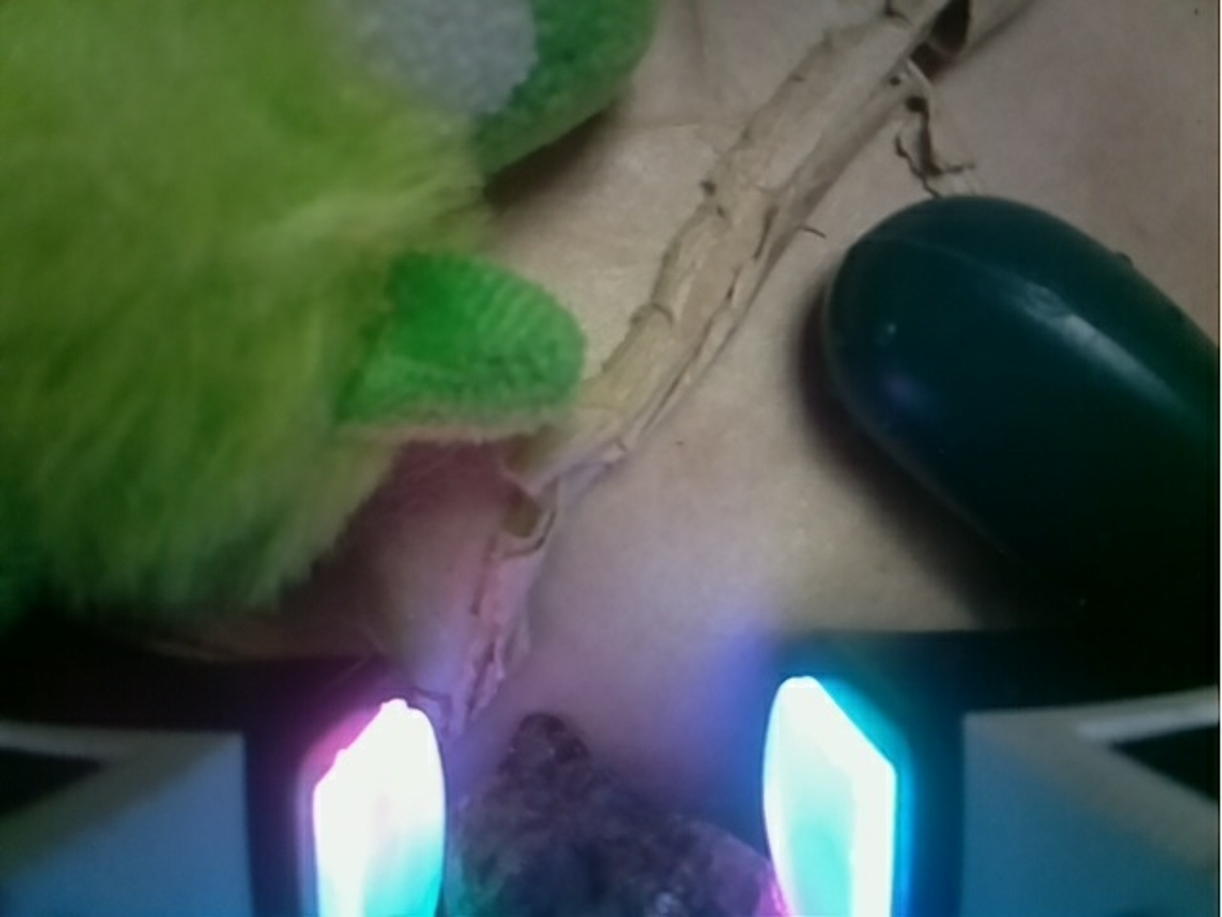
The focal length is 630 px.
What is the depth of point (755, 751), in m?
0.064
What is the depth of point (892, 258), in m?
0.051
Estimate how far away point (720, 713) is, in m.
0.063
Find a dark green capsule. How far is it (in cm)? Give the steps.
Pixel: (1003, 348)
Edge pixels: (965, 515), (1154, 287)
Span in pixels = sqrt((1154 - 965)^2 + (515 - 287)^2) = 296 px
Actual span: about 2.5 cm
Depth = focal length * actual span / span in pixels = 630 * 2.5 / 296 = 5.3 cm
